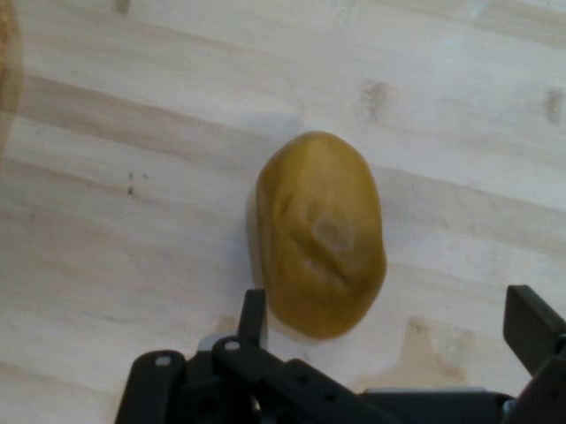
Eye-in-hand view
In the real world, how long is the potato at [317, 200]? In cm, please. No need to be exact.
It comes to about 9 cm.
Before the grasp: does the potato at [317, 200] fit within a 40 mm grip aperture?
No.
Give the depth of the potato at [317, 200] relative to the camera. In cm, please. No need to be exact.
I'd estimate 22 cm.
